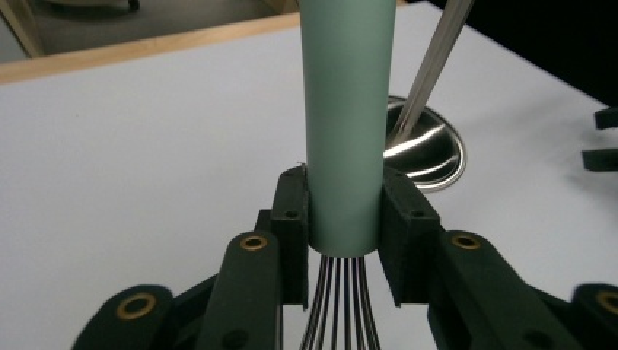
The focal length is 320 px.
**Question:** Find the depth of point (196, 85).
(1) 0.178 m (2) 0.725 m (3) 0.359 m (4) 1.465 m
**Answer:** 3

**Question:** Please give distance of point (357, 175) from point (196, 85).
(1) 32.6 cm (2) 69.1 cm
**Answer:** 1

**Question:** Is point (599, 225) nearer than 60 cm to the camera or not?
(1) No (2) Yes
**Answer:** 2

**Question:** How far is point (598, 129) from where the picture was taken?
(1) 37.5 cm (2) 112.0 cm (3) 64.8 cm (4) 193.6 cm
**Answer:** 1

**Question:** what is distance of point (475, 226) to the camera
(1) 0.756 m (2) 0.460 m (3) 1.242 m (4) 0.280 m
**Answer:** 4

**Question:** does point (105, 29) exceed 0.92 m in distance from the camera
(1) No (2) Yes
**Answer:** 2

